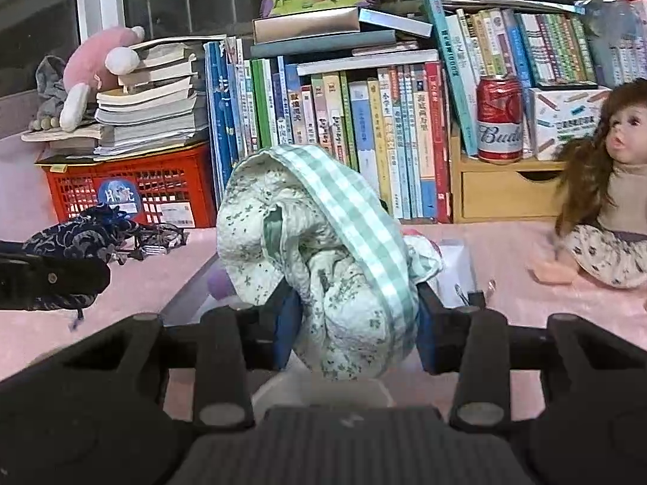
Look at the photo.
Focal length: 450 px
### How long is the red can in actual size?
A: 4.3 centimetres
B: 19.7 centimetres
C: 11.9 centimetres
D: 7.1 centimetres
C

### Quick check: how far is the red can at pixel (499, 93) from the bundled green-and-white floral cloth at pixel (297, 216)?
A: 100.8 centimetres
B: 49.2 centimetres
B

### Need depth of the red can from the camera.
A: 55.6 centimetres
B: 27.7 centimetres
A

